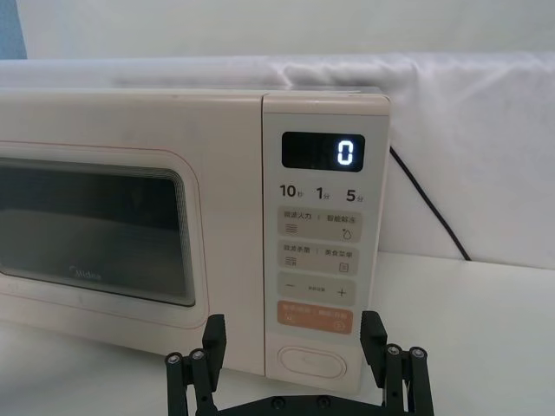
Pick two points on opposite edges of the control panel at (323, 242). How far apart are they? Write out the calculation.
Actual size ≈ 7.9 cm
Endpoints: (264, 242), (376, 242)
Size in pixels = 376 − 264 = 112 px
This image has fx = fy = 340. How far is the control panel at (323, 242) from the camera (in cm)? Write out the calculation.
Depth = focal length × actual size ÷ size in pixels = 340 × 7.9 ÷ 112 = 24.0 cm
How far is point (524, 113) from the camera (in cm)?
43.5
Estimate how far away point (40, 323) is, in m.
0.363
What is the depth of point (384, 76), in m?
0.461
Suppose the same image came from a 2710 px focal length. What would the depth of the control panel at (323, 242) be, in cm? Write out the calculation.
Depth = focal length × actual size ÷ size in pixels = 2710 × 7.9 ÷ 112 = 191.2 cm
